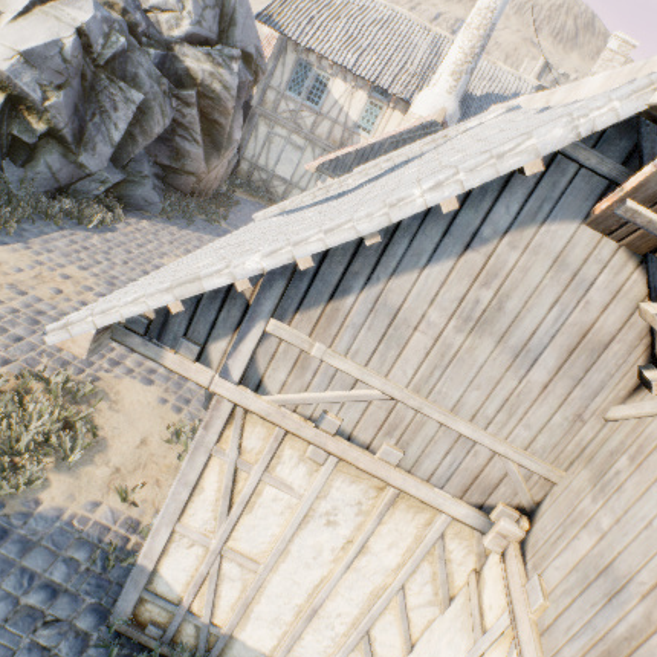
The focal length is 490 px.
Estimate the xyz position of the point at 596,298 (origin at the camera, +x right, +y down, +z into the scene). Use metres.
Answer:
(1.60, -0.18, 2.82)

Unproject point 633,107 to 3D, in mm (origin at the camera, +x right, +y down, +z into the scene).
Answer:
(1448, -1049, 2164)

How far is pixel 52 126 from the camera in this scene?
10.9 m

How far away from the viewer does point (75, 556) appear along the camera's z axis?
533cm

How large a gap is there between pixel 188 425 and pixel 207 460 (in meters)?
3.42

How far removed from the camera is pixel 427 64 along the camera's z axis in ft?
58.7

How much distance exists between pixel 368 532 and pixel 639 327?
2490 mm

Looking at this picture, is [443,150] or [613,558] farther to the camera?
[443,150]

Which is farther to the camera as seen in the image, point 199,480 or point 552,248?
point 199,480

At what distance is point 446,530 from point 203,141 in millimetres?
14007

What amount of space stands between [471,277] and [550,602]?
1917 millimetres

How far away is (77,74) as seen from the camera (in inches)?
429

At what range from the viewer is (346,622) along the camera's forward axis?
175 inches

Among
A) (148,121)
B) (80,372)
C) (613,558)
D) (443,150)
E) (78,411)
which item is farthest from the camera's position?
(148,121)

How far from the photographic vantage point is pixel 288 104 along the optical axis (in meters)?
18.4

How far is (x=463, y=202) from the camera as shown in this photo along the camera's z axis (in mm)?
2746

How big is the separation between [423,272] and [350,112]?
17113 mm

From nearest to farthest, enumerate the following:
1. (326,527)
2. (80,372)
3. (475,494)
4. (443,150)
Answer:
(475,494), (326,527), (443,150), (80,372)

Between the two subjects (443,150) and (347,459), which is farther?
(443,150)

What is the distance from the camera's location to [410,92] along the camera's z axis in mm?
17151

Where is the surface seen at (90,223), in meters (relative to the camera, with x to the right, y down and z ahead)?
(-5.31, -2.40, 11.11)

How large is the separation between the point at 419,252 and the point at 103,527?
4861 millimetres

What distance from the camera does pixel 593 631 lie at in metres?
2.49
